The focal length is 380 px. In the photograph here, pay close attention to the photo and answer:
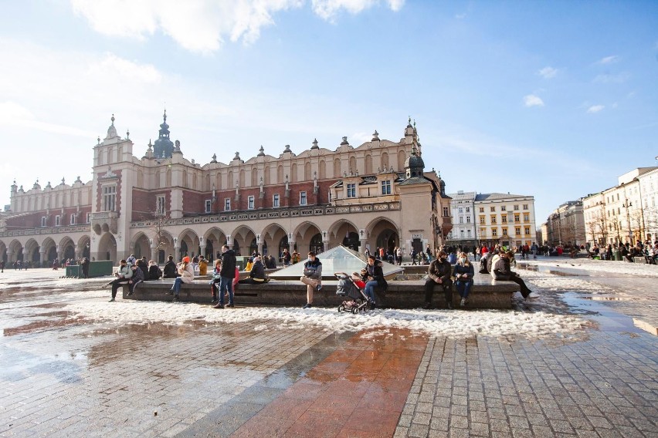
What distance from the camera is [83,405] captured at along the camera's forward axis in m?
3.79

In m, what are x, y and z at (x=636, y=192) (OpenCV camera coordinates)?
(52.77, -4.57, 64.50)

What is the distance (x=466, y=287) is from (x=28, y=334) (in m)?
9.46

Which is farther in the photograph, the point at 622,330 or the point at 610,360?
the point at 622,330

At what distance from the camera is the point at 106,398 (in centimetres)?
397

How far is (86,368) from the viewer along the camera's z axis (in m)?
5.03

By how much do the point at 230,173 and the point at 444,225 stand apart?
29.9m

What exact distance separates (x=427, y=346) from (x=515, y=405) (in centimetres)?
230

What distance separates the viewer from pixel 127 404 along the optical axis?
3801 mm

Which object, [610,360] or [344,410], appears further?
[610,360]

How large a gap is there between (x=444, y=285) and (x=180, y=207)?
152 ft

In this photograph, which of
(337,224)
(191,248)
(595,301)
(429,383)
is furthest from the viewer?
(191,248)

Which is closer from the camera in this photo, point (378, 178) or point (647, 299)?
point (647, 299)

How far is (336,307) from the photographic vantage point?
1002cm

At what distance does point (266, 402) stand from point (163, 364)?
7.19ft

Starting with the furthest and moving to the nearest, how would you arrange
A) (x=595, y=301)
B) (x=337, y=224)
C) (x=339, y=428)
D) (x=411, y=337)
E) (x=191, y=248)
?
(x=191, y=248), (x=337, y=224), (x=595, y=301), (x=411, y=337), (x=339, y=428)

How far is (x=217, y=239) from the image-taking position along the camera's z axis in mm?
45375

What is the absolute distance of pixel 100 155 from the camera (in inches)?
2046

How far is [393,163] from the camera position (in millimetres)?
43781

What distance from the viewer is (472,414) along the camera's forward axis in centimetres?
338

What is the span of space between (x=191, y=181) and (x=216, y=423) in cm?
5259

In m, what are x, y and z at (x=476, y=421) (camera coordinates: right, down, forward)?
(1.28, 1.75, 3.25)

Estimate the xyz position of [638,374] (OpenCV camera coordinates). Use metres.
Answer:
(3.56, 1.79, 4.32)
